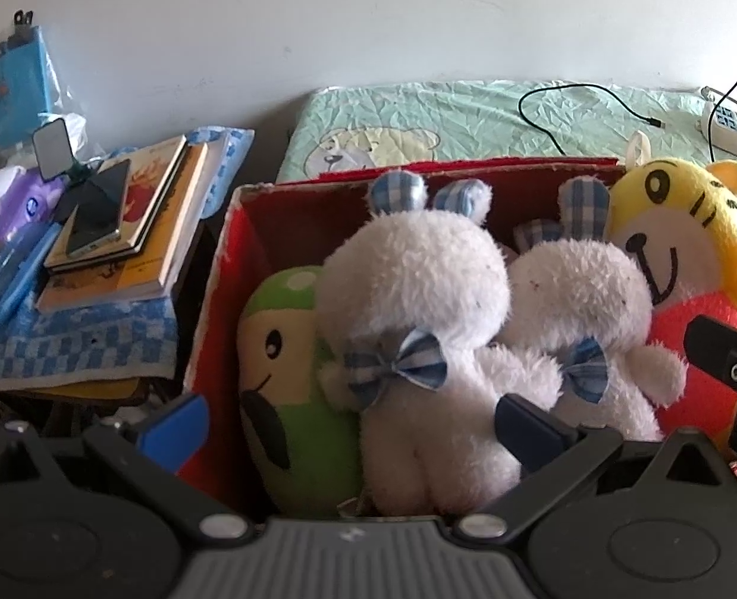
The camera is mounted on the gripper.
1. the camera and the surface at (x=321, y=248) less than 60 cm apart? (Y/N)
Y
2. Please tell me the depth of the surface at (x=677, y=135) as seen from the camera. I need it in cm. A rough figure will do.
approximately 46 cm
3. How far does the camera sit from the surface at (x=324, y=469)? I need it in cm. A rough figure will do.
approximately 17 cm
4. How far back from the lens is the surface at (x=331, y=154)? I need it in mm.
approximately 484 mm
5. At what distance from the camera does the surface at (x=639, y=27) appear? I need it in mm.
approximately 468 mm
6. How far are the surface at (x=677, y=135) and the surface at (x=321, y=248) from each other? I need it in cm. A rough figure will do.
approximately 52 cm
